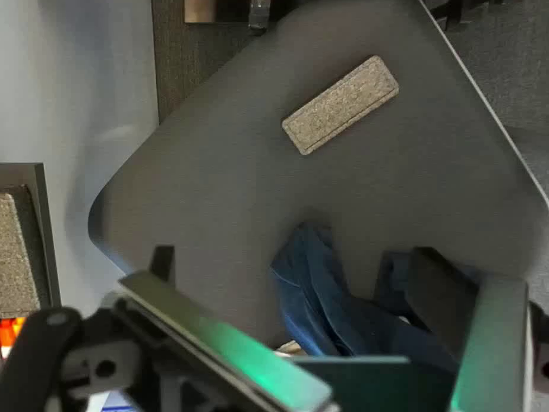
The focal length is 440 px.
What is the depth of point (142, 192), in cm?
58.6
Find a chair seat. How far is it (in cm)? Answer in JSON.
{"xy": [208, 180], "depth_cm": 55.6}
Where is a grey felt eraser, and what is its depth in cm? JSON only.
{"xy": [340, 105], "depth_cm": 50.7}
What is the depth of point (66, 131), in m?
0.704
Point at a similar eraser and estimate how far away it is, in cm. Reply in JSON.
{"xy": [1, 254], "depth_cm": 44.8}
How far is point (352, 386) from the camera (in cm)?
8.3
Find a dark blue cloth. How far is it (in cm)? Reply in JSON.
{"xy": [321, 293], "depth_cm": 54.7}
